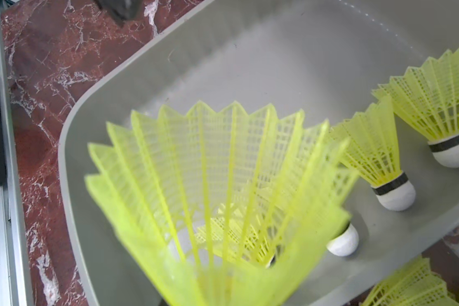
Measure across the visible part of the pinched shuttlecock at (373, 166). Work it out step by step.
Physical size ≈ 7.2 cm
Edge pixels: (358, 112), (384, 206)
Size in pixels = √((384 - 358)² + (206 - 112)²) = 98 px
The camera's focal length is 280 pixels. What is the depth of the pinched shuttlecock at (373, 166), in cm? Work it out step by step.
Depth = focal length × physical size / size in pixels = 280 × 7.2 / 98 = 20.6 cm
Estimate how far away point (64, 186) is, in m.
0.25
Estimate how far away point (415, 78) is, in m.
0.20
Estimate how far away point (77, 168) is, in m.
0.27
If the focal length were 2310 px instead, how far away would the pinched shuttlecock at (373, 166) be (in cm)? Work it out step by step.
Depth = focal length × physical size / size in pixels = 2310 × 7.2 / 98 = 169.7 cm
